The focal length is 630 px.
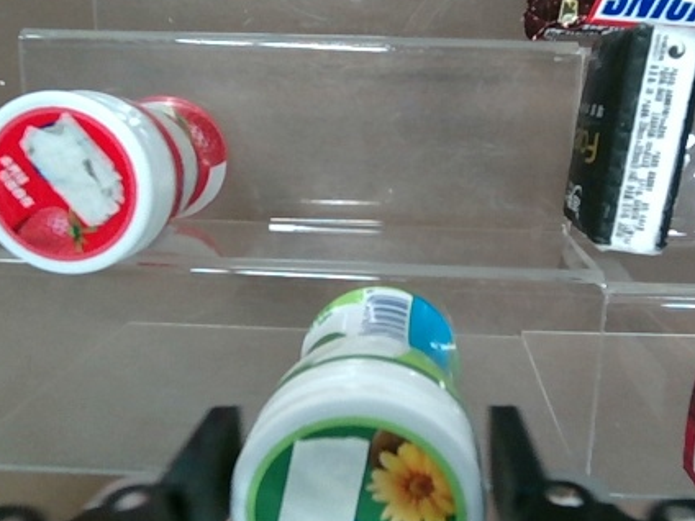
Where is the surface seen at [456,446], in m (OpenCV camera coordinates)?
(0.023, 0.038, 0.132)

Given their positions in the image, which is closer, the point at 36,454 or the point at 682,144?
the point at 682,144

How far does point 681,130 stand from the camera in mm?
192

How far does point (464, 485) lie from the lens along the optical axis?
0.13 metres

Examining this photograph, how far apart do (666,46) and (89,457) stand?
238mm

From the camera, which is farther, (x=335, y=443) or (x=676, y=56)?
(x=676, y=56)

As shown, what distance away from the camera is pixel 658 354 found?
0.684 feet

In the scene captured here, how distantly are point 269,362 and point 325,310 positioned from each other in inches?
2.11

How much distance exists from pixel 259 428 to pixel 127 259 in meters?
0.09

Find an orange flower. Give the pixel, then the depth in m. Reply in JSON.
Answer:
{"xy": [413, 487], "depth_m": 0.132}

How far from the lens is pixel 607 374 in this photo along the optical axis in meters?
0.21

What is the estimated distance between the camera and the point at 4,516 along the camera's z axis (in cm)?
10.9

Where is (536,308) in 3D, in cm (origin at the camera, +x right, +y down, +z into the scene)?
(6.4, 1.6, 21.2)

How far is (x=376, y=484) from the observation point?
5.22 inches

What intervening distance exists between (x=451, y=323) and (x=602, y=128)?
3.34 inches

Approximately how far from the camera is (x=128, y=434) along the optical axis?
0.769ft

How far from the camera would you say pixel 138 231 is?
0.632ft

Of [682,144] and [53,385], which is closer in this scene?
[682,144]
